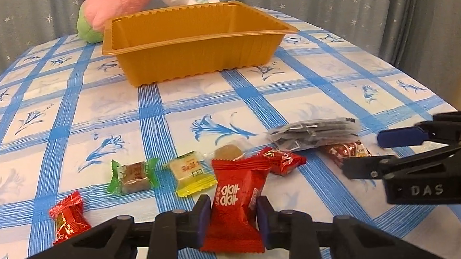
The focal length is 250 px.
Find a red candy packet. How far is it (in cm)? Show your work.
Pixel: (281, 161)
Edges: (277, 174), (283, 150)
Size in the image = sqrt((283 - 277)**2 + (174 - 150)**2) = 25 px
Physical size ~ 1.9 cm
Depth = focal length * physical size / size in the image = 250 * 1.9 / 25 = 19.0 cm
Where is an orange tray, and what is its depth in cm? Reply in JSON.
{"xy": [176, 42], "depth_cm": 26.9}
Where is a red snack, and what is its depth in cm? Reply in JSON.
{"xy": [233, 231], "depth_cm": 12.9}
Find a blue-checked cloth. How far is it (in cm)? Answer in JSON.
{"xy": [64, 112], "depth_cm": 27.0}
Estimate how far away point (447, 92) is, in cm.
84.9
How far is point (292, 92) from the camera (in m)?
0.32
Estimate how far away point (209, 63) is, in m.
0.33
